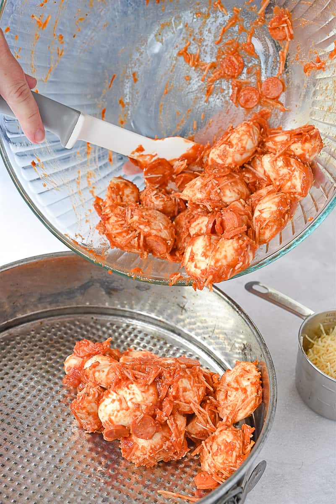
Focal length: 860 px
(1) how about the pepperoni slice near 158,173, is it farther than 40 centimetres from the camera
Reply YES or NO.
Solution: YES
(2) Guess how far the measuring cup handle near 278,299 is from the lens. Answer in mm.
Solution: about 803 millimetres
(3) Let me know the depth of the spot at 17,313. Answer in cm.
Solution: about 81.2 centimetres
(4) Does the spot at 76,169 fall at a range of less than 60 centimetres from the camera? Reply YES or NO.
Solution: NO
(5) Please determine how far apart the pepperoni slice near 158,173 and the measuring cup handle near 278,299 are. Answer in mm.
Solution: about 166 millimetres
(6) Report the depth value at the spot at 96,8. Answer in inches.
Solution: about 28.8 inches
